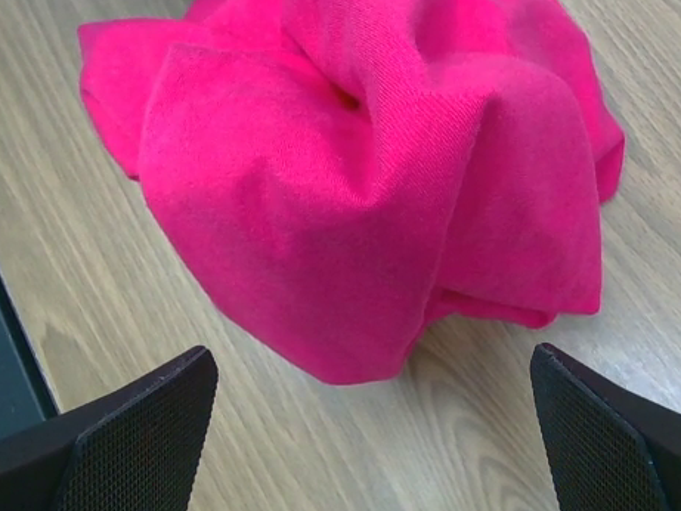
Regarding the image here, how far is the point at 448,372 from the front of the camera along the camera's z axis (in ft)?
0.866

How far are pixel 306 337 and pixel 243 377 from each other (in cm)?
11.7

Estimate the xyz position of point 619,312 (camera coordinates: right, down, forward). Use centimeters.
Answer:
(12.3, 2.5, 24.5)

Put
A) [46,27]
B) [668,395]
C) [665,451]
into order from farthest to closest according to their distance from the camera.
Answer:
[46,27] → [668,395] → [665,451]

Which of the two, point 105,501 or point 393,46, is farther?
point 393,46

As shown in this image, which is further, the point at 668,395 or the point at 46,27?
the point at 46,27

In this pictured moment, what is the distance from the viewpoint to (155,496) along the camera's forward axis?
11.5cm

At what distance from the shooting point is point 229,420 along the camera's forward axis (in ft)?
0.965

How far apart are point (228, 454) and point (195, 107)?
188 mm

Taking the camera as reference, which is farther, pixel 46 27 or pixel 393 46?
pixel 46 27

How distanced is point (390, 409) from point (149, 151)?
0.164m

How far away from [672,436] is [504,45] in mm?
138

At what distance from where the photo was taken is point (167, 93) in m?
0.174

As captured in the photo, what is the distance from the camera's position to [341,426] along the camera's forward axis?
0.276 m

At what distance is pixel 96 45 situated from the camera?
261 millimetres

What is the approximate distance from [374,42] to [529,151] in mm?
48

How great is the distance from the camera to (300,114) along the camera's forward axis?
0.519 feet

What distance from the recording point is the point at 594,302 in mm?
230

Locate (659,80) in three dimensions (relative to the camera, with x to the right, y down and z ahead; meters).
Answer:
(0.146, -0.080, 0.256)

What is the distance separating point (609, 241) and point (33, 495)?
240 millimetres

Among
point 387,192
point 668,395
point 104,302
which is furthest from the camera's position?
point 104,302

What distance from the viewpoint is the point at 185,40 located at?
0.252 meters

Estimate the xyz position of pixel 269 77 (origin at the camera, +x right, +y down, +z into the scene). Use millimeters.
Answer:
(-22, -55, 184)
